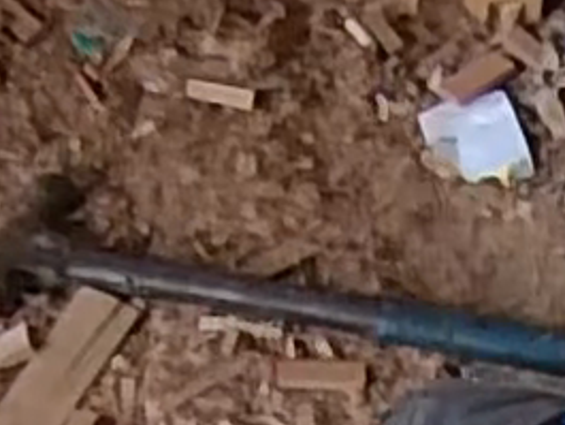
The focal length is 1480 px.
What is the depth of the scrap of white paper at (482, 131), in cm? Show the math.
Edges: (420, 137), (527, 137)
Physical span ≈ 6.5 cm
Span in the image = 527 - 420 = 107 px
Distance from the camera = focal length * physical span / span in the image = 1480 * 6.5 / 107 = 89.9 cm
